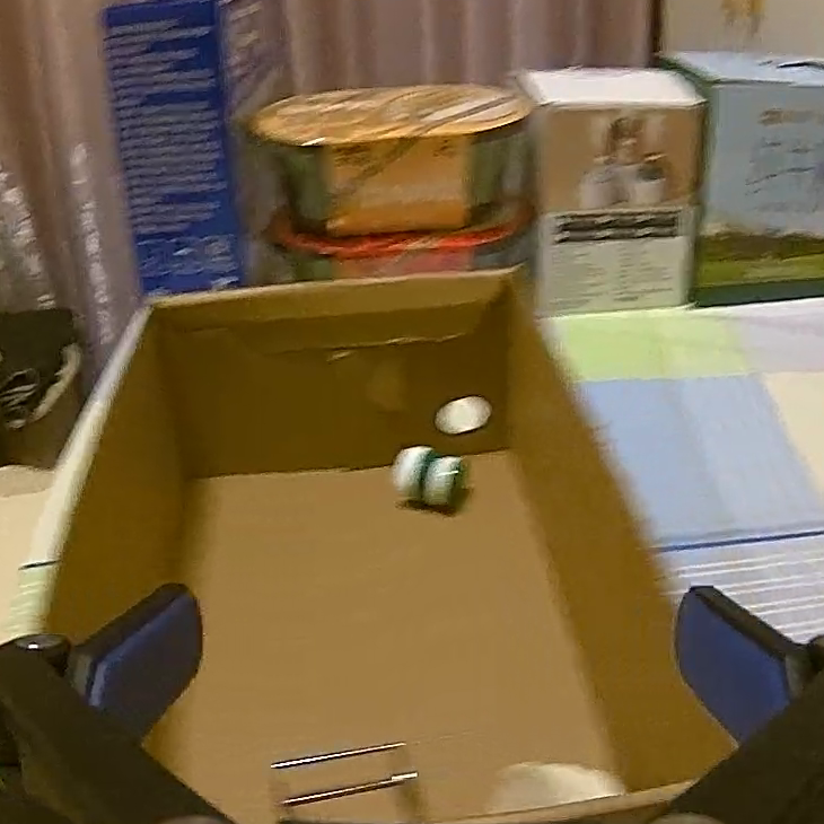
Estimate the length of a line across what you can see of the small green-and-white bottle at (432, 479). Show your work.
True size ≈ 4.5 cm
Endpoints: (392, 473), (467, 485)
Apparent size = √((467 - 392)² + (485 - 473)²) = 76 px
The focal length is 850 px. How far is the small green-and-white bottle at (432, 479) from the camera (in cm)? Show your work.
Distance = focal length · true size / apparent size = 850 · 4.5 / 76 = 50.3 cm
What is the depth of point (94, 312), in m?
1.710
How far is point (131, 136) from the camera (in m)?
0.559
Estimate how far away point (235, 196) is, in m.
0.589
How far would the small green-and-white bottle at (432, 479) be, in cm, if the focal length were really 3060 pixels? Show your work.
Distance = focal length · true size / apparent size = 3060 · 4.5 / 76 = 181.2 cm
